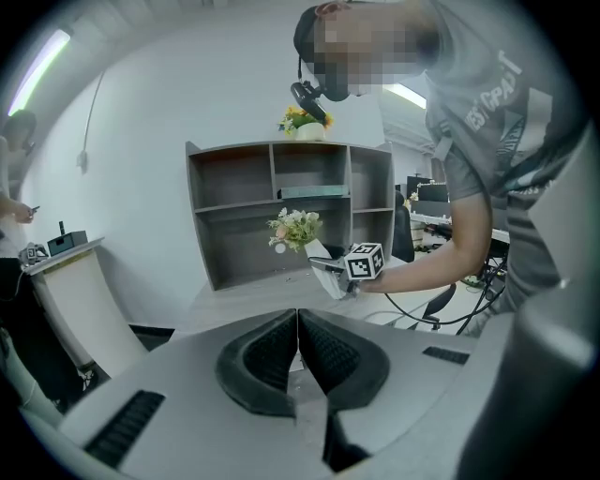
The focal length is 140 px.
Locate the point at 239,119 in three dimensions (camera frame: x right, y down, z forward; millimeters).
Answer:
(-297, -601, 545)

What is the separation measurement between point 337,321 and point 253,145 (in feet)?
1.90

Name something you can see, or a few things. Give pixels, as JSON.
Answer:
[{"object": "plain white wall", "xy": [160, 123]}, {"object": "white curved counter", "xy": [80, 282]}, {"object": "strip light", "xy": [42, 61]}]

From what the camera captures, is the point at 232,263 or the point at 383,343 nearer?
the point at 383,343

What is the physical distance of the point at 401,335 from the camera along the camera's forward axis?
0.184 feet

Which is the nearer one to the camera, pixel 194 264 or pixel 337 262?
pixel 337 262

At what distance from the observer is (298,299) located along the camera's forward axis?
0.49 meters

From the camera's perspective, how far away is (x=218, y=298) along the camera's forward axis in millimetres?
486

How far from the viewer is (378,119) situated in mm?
674

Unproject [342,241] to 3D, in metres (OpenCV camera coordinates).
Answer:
(0.219, 0.007, 0.694)

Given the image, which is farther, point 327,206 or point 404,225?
point 404,225

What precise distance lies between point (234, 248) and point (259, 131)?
59.4 cm

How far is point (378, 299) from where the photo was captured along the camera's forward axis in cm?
45.0

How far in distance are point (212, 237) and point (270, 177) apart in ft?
1.25

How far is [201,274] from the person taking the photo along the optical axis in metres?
0.72

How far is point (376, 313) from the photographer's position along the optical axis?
38.9 cm

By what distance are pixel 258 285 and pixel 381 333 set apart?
59.3cm

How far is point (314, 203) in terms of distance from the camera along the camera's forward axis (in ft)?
2.17
